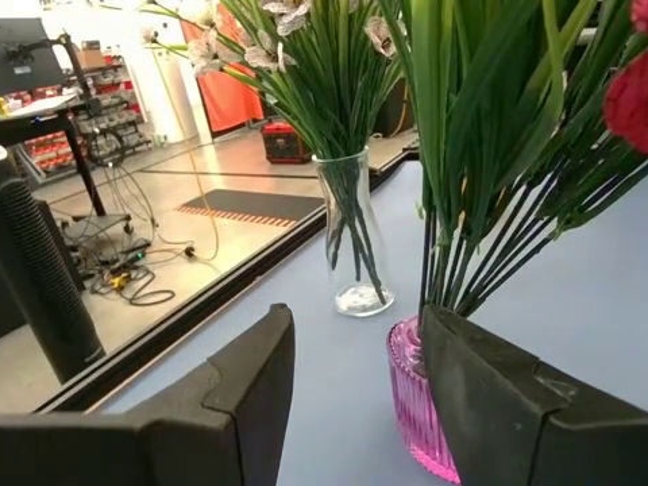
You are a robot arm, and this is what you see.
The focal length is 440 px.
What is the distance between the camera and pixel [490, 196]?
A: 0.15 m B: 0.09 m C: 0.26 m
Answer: A
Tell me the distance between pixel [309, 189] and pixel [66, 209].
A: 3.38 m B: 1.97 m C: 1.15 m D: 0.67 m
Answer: B
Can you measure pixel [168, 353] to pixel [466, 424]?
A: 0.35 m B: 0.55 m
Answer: A
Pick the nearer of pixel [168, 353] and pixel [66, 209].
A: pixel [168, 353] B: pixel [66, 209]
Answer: A
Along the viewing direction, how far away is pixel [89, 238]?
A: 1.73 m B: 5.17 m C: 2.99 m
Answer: C
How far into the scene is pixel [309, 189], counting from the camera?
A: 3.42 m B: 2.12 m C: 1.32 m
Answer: A
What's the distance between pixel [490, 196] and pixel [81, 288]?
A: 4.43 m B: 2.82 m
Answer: B
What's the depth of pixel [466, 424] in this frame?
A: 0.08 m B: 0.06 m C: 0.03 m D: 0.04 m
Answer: A
